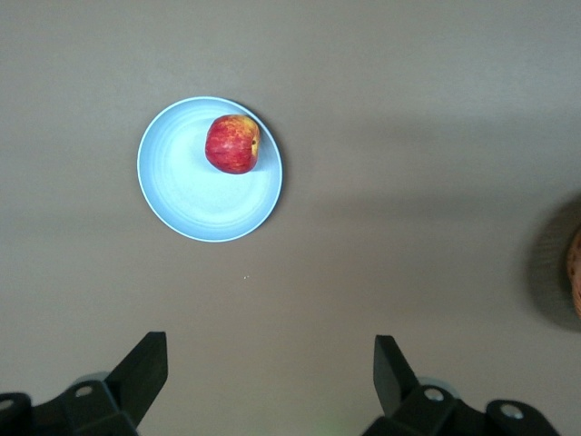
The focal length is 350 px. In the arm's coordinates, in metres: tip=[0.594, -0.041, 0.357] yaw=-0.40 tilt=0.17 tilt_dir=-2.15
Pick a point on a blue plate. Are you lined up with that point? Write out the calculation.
Blue plate: at (211, 204)
Going straight down, the gripper lands at: (293, 201)
Offset right in the picture ≈ -0.120 m
Offset up in the picture ≈ -0.001 m
Picture right, in the arm's axes = (cos(yaw), sin(yaw)) = (cos(-0.40), sin(-0.40)) = (0.921, -0.389)
Picture up, in the arm's axes = (-sin(yaw), cos(yaw)) = (0.389, 0.921)
Move = offset right × picture right + offset up × picture up = -0.120 × (0.921, -0.389) + (-0.001) × (0.389, 0.921) = (-0.111, 0.046) m
Target = tip + move = (0.594, -0.041) + (-0.111, 0.046) = (0.483, 0.005) m
Distance to move = √((-0.111)² + 0.046²) = 0.120 m
Lined up (within 0.02 m)? 0.120 ≥ 0.02, so no
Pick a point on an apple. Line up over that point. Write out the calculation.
Apple: at (232, 140)
Going straight down, the gripper lands at: (293, 201)
Offset right in the picture ≈ -0.068 m
Offset up in the picture ≈ 0.092 m
Picture right, in the arm's axes = (cos(yaw), sin(yaw)) = (cos(-0.40), sin(-0.40)) = (0.921, -0.389)
Picture up, in the arm's axes = (-sin(yaw), cos(yaw)) = (0.389, 0.921)
Move = offset right × picture right + offset up × picture up = -0.068 × (0.921, -0.389) + 0.092 × (0.389, 0.921) = (-0.027, 0.111) m
Target = tip + move = (0.594, -0.041) + (-0.027, 0.111) = (0.567, 0.070) m
Distance to move = √((-0.027)² + 0.111²) = 0.114 m
Already lined up (within 0.02 m)? 0.114 ≥ 0.02, so no
